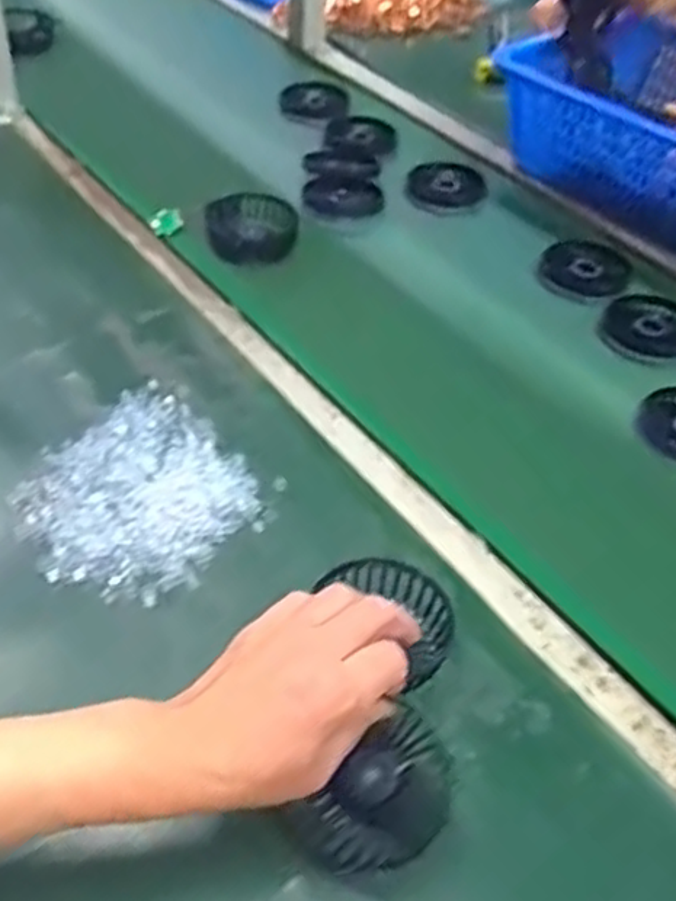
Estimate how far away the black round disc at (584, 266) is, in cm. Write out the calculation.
Edge pixels: (539, 258), (629, 283)
True span ≈ 9.1 cm
Apparent span = √((629 − 539)² + (283 − 258)²) = 93 px
Focal length ≈ 890 px
Distance from the camera = focal length × true span / apparent span = 890 × 9.1 / 93 = 87.1 cm
